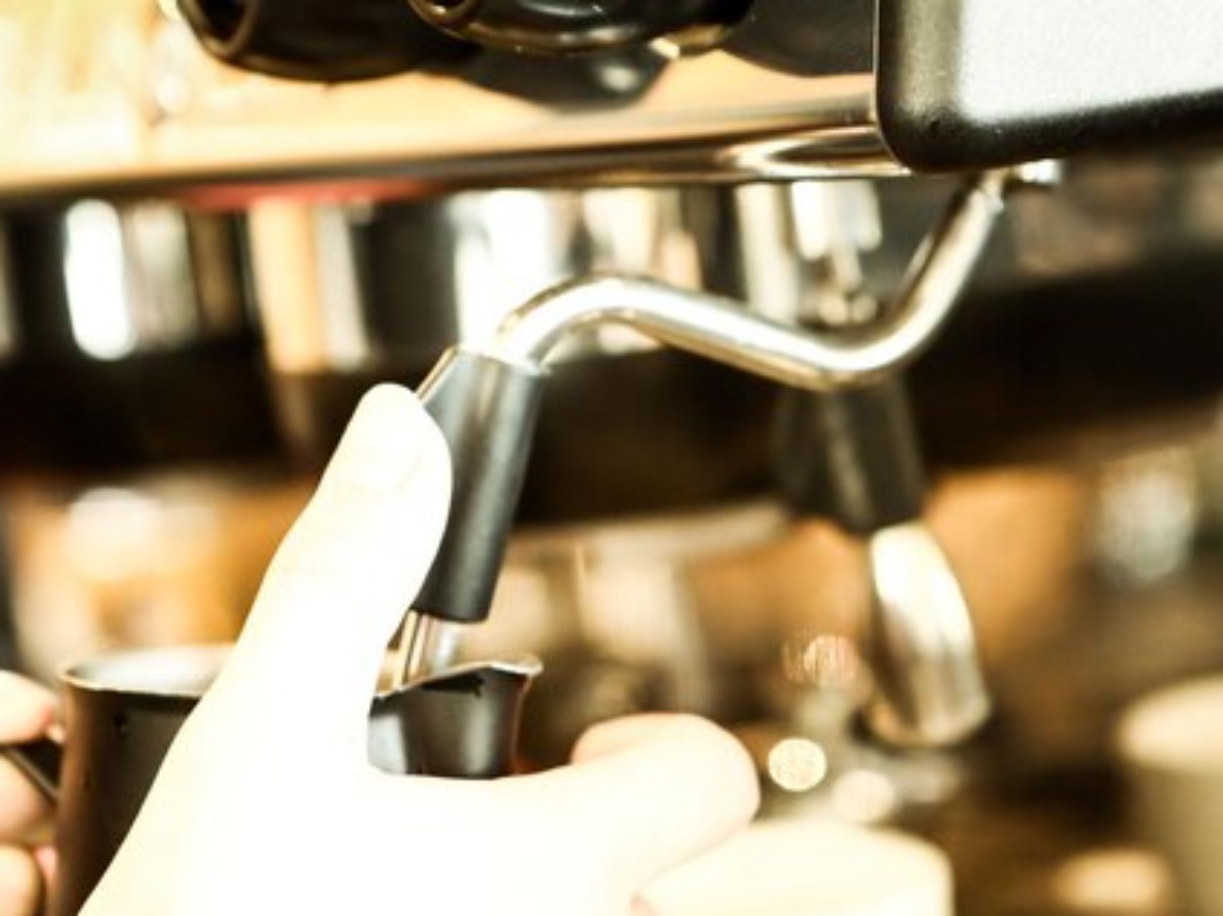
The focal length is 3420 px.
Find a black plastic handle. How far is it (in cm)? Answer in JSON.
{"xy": [481, 475], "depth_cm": 61.2}
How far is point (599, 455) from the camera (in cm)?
84.2
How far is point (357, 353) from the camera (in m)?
0.827
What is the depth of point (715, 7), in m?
0.617
